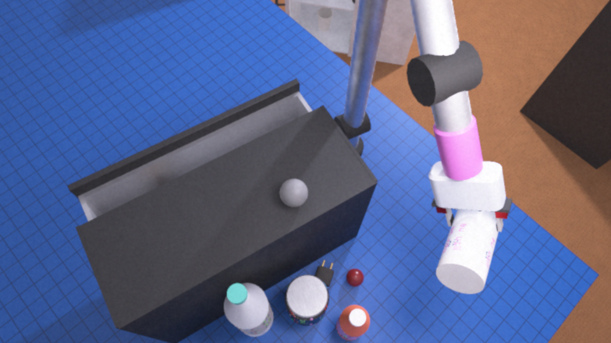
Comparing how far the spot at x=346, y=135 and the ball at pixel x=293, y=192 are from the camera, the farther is the spot at x=346, y=135.
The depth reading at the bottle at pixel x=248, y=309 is 728 mm.
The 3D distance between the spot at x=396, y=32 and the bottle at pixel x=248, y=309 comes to 1487 mm.
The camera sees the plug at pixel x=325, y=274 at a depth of 960 mm.
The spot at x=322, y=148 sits 771 mm from the camera.
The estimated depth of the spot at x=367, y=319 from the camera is 831 mm.
